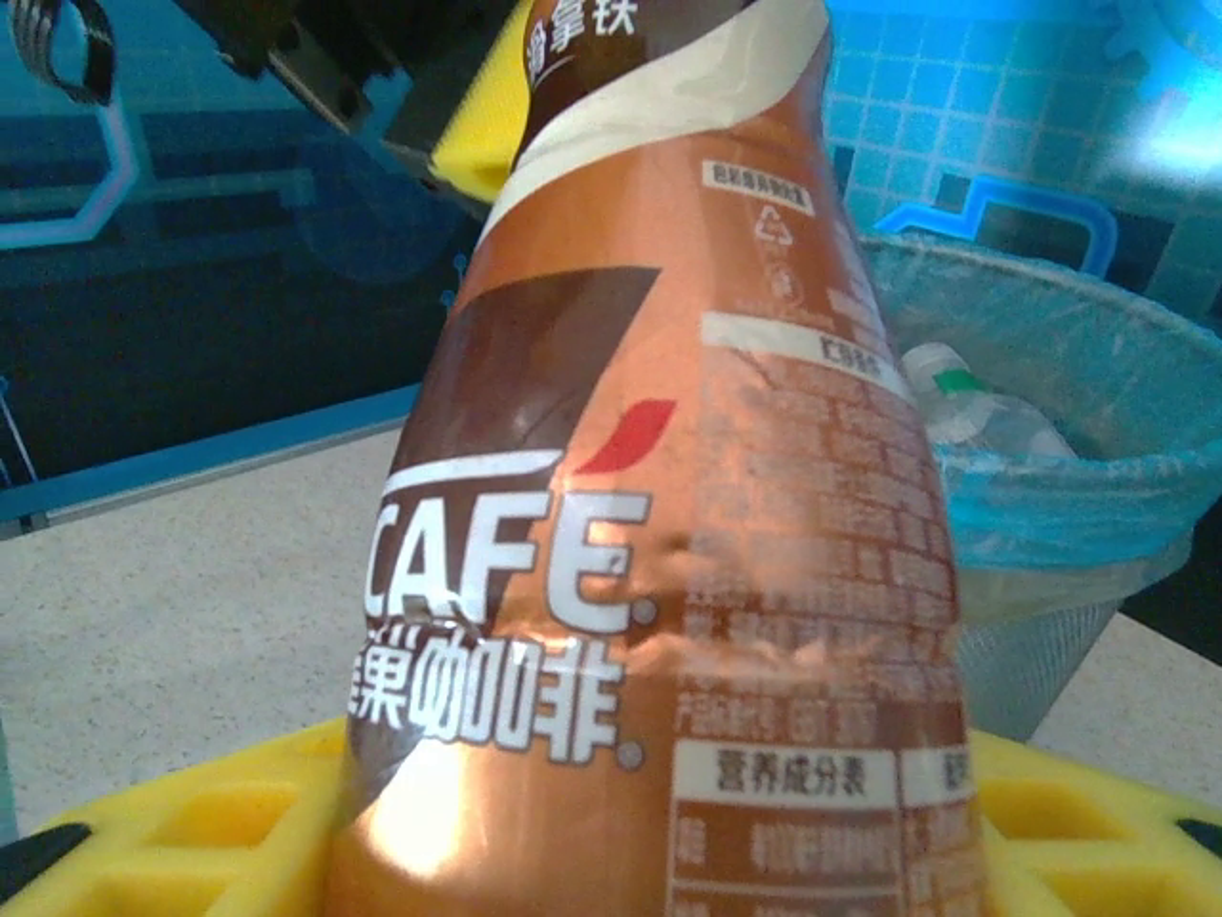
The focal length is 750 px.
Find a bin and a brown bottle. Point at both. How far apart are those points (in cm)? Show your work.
Bin: at (1051, 478), depth ≈ 22.1 cm
Brown bottle: at (650, 574), depth ≈ 5.0 cm
Gap in the image plane ≈ 12.8 cm
Depth gap = 22.1 − 5.0 = 17.1 cm
Total distance = √(gap in the image plane² + depth gap²) = √(12.8² + 17.1²) = 21.4 cm
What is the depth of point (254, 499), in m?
0.66
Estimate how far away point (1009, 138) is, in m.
0.57
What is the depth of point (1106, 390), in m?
0.37
